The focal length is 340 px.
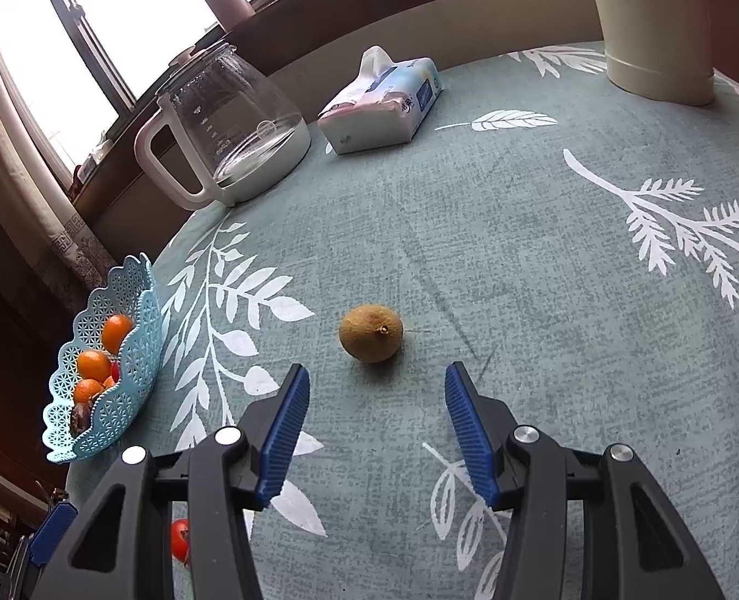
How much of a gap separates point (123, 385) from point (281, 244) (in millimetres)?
162

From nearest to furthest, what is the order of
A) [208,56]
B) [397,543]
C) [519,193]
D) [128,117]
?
[397,543] → [519,193] → [208,56] → [128,117]

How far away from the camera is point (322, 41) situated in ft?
1.37

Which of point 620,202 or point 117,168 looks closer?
point 620,202

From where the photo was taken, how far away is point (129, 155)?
59.4cm

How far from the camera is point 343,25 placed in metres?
0.39

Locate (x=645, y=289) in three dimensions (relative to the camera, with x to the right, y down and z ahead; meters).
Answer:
(0.120, -0.003, 0.109)

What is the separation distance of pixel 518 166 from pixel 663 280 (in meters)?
0.12

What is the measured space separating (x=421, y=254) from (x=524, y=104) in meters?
0.19

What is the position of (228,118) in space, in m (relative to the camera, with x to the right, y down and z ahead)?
(-0.168, -0.211, 0.327)

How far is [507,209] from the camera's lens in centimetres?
17.5

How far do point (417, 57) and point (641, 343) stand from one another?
0.51 meters

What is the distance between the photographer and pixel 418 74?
0.28 m

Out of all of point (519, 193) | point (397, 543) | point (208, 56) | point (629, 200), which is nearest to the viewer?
point (397, 543)

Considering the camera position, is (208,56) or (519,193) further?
(208,56)

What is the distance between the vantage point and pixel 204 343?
23.2cm

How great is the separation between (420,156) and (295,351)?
0.575ft

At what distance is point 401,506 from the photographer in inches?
4.37

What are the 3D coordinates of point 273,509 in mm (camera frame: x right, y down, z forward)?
(-45, 99, 131)

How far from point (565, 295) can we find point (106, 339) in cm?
37.9

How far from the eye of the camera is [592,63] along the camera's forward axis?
24.3cm

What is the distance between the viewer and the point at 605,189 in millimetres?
147

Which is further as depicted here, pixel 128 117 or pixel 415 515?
pixel 128 117
